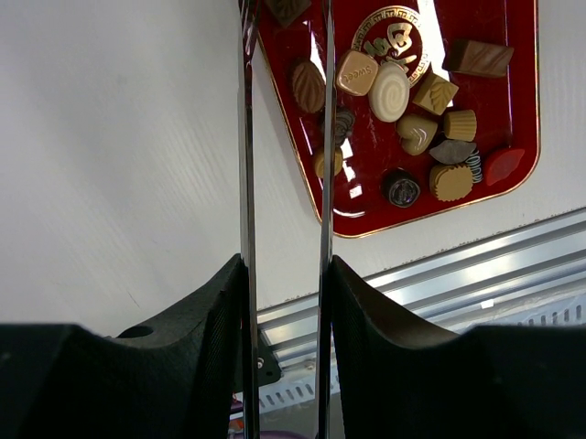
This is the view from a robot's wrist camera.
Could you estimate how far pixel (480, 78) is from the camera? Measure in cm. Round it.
25

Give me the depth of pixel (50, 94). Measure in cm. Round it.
25

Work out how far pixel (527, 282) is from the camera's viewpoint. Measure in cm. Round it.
33

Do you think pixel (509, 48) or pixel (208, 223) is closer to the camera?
pixel (509, 48)

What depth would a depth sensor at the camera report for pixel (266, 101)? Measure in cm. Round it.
25

